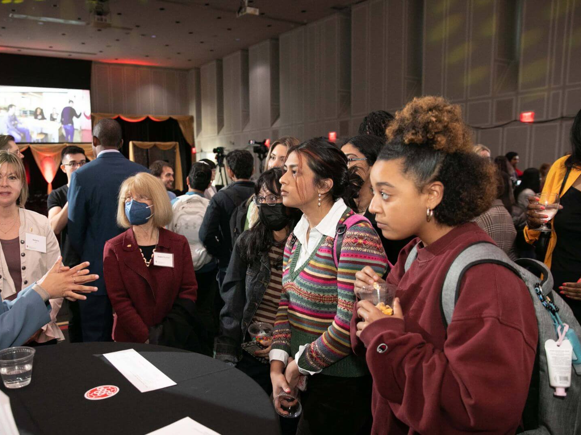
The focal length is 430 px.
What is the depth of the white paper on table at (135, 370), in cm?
132.3
